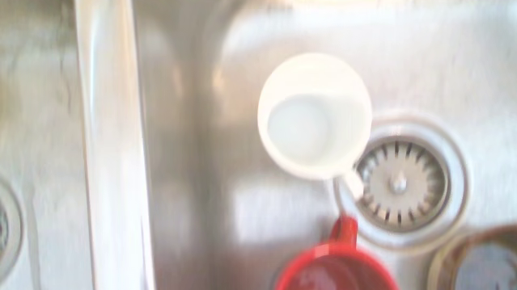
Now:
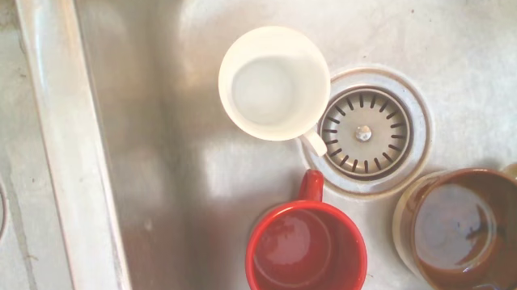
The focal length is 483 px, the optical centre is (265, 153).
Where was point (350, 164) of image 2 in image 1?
[382, 216]
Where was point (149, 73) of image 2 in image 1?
[187, 102]
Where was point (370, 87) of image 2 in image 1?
[407, 136]
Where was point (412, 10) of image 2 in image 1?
[452, 60]
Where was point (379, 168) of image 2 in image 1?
[412, 222]
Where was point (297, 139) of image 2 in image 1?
[330, 182]
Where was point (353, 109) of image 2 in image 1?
[387, 158]
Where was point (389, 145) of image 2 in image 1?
[424, 199]
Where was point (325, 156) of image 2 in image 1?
[357, 204]
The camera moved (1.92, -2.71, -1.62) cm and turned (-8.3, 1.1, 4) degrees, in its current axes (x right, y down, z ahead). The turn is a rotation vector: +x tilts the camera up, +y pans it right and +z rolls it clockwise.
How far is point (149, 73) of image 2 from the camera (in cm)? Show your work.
Match in image 1: (187, 102)
Lens distortion: small
With the camera's turn undone = (187, 102) rotated by (8.3, -1.1, -4) degrees = (169, 36)
Parallax in y = 36 - 73 = -37 px
Pixels from centre = 36 - 153 = -117 px
Depth = (focal length · move down - pixels from centre · move ahead) / parallax = (483 · (-2.71) - (-117) · (-1.62)) / (-37) = (-1308.93 - 189.54) / (-37) = -1498.47 / (-37) = 40.5 cm
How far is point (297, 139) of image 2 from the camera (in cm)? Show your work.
Match in image 1: (330, 182)
Lens distortion: small
With the camera's turn undone = (330, 182) rotated by (8.3, -1.1, -4) degrees = (320, 108)
Parallax in y = 108 - 139 = -31 px
Pixels from centre = 108 - 153 = -45 px
Depth = (focal length · move down - pixels from centre · move ahead) / parallax = (483 · (-2.71) - (-45) · (-1.62)) / (-31) = (-1308.93 - 72.9) / (-31) = -1381.83 / (-31) = 44.6 cm
